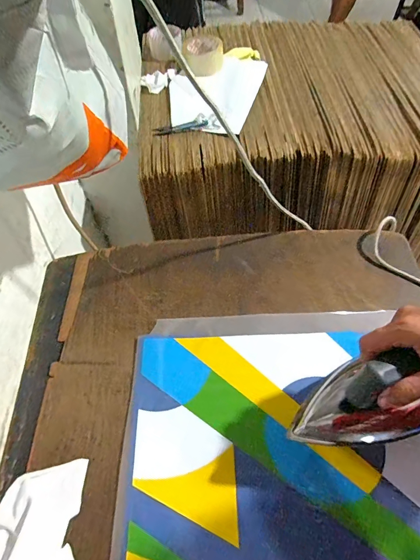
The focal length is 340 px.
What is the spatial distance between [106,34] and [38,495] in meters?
0.70

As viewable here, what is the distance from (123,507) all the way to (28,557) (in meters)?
0.11

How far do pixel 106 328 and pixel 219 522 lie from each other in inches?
12.52

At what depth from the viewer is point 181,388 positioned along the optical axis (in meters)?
0.50

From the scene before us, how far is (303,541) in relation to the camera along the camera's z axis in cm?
40.4

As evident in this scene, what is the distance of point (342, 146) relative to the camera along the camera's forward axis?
72.1 cm

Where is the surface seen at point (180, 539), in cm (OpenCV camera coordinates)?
(-3.6, 30.8, 40.6)

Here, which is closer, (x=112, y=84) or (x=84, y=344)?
(x=112, y=84)

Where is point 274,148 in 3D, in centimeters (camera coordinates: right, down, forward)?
(13.6, -27.5, 71.6)

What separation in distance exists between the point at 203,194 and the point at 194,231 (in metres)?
0.10

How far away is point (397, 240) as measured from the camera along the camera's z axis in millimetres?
637

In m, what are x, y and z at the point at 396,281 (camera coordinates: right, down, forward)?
(0.313, 0.002, 0.573)

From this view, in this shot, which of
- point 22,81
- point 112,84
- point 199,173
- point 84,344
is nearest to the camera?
point 22,81

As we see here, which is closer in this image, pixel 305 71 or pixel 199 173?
pixel 199 173

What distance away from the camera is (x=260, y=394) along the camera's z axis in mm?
492

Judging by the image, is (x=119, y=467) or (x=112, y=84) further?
(x=119, y=467)

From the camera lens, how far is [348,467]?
44.1cm

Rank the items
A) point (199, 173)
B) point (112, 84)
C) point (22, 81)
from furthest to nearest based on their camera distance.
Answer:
point (199, 173) → point (112, 84) → point (22, 81)

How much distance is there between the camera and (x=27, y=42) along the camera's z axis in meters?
0.18

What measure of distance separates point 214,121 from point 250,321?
46.2 centimetres

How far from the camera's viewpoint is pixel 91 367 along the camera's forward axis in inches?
20.80

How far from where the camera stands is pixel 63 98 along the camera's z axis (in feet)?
0.80

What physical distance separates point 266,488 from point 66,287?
1.481ft
